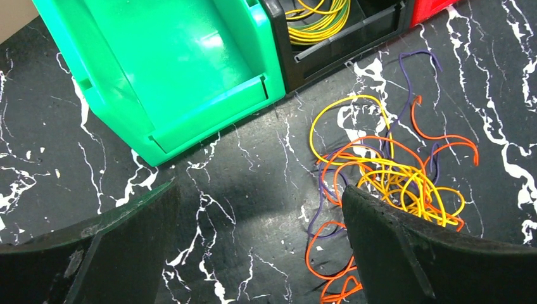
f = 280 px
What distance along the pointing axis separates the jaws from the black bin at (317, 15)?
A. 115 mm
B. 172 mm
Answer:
B
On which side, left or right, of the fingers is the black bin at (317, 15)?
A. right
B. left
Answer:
A
